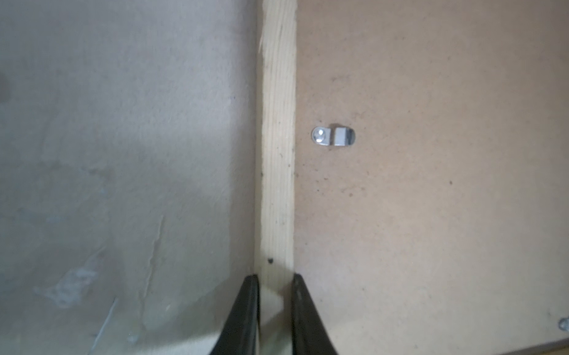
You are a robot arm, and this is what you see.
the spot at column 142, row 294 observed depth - 0.094 meters.
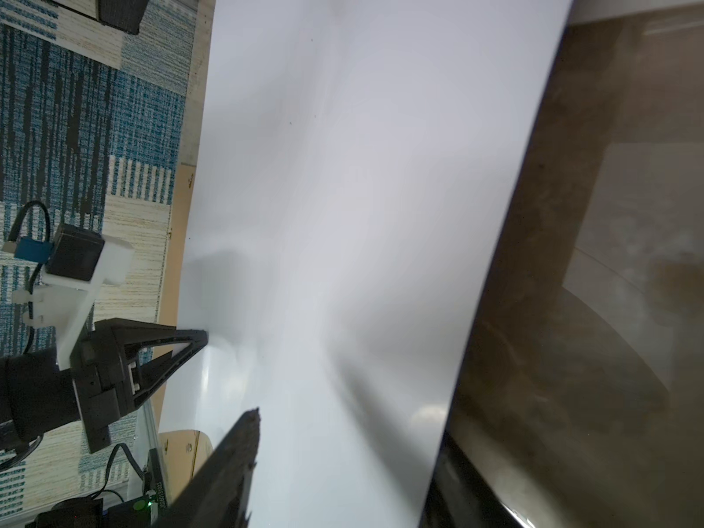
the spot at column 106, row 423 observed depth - 0.213 meters.
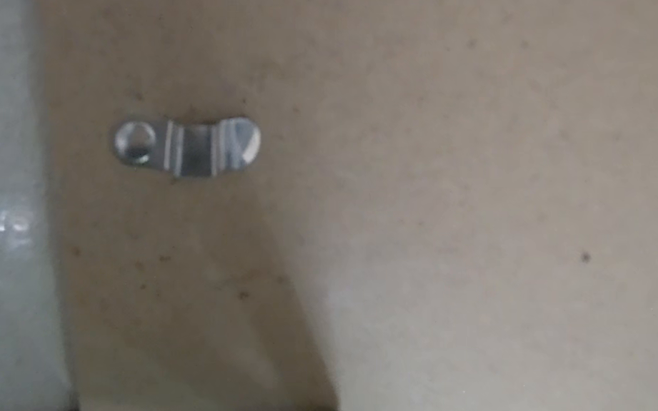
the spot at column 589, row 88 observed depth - 0.090 meters.
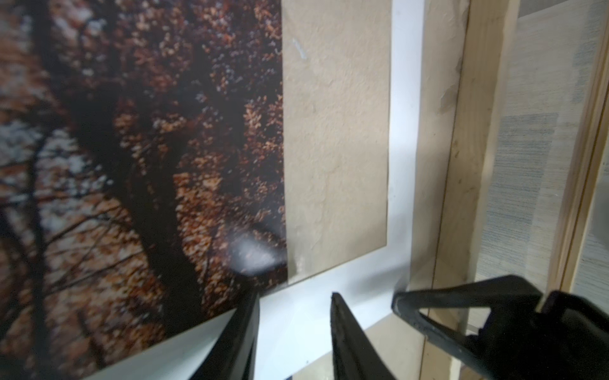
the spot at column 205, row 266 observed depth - 0.080 meters.
